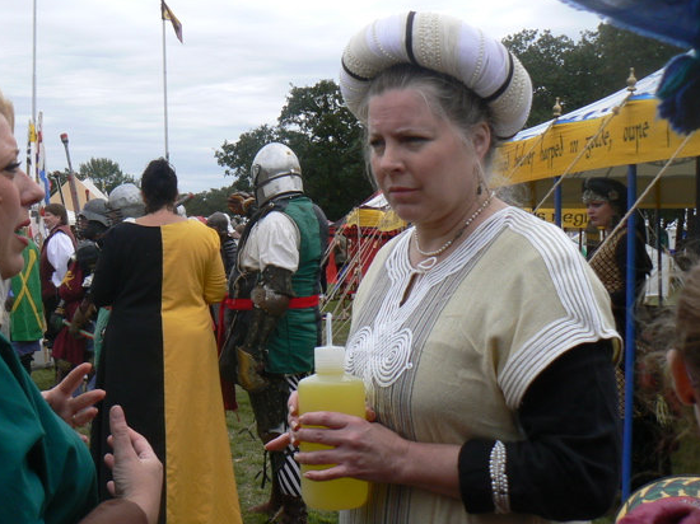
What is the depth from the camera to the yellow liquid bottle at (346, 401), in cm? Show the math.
Edges: (329, 345), (335, 511)
Real span across the line of sight ≈ 21.7 cm
Span in pixels = √((335 − 329)² + (511 − 345)²) = 166 px
Focal length ≈ 1150 px
Distance from the camera = focal length × real span / span in pixels = 1150 × 21.7 / 166 = 150.3 cm
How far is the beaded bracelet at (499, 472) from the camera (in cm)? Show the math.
Edges: (496, 440), (501, 514)
Real span across the line of sight ≈ 8.7 cm
Span in pixels = √((501 − 496)² + (514 − 440)²) = 74 px
Distance from the camera = focal length × real span / span in pixels = 1150 × 8.7 / 74 = 135.2 cm
